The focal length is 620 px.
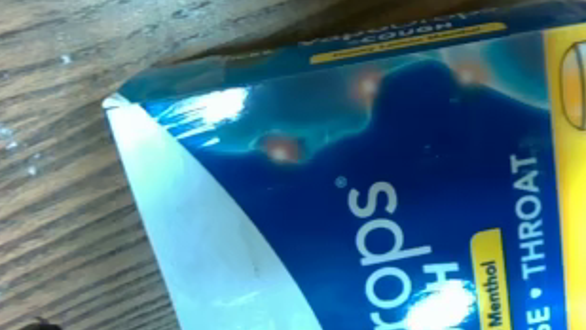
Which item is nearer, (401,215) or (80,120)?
(401,215)

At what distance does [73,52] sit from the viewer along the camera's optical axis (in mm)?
121

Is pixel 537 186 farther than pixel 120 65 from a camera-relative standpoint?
No

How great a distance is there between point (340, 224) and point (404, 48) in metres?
0.030

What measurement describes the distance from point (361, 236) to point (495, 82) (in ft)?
0.106

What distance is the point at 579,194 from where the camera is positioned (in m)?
0.097

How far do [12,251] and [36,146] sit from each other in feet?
0.083

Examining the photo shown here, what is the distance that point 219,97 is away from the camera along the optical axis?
0.092 m

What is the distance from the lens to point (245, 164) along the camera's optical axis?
0.095 meters

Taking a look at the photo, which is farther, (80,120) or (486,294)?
(80,120)

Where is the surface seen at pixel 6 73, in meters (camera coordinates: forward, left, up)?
(0.123, 0.055, 0.018)

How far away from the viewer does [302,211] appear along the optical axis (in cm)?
9.8

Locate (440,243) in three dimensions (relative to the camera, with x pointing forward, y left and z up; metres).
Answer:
(0.100, -0.024, -0.013)

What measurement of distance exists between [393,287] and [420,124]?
0.029m

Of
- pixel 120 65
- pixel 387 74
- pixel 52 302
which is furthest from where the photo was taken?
pixel 52 302

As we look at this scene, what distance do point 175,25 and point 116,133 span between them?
0.032 metres

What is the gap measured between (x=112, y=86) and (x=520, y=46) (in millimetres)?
77

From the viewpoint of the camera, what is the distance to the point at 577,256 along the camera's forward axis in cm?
10.1

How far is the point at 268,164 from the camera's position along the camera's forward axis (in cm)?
9.5

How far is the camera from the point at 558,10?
0.319 ft

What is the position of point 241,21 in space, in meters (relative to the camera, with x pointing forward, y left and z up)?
(0.117, 0.009, 0.027)

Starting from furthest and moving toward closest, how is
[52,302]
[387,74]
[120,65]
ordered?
[52,302] → [120,65] → [387,74]

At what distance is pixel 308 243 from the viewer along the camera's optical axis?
10.0cm
